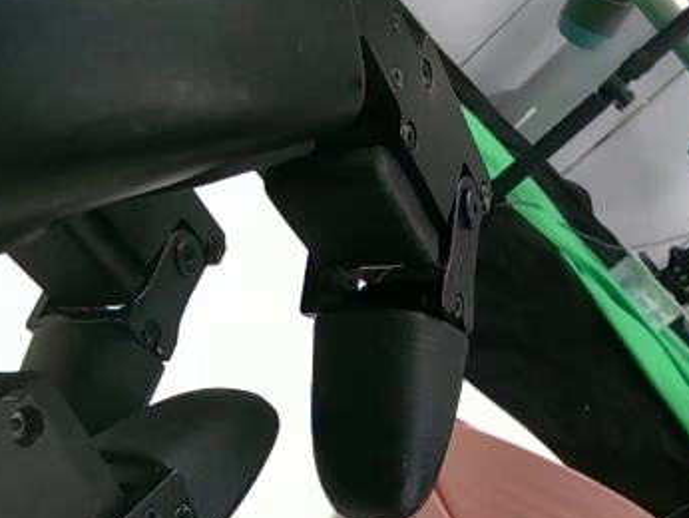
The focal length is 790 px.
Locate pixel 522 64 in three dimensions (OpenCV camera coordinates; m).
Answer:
(0.464, -0.502, 2.073)

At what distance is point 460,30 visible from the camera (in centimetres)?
218.7

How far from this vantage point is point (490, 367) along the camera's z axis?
984mm

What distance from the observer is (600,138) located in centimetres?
204.7

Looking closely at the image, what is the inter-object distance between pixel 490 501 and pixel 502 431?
0.330 metres

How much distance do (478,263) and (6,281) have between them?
2.388ft

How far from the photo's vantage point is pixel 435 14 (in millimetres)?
2187

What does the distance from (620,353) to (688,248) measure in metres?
0.514

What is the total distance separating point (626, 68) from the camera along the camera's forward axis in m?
1.054

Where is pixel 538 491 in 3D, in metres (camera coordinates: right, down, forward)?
(0.076, 0.091, 0.299)

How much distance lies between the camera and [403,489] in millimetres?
125

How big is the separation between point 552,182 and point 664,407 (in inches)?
17.96

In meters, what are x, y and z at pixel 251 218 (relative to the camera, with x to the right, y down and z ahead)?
(-0.062, -0.027, 0.538)

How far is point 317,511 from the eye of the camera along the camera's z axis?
0.333m

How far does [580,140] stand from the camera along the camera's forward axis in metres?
2.067

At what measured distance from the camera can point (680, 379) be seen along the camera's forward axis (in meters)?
0.977
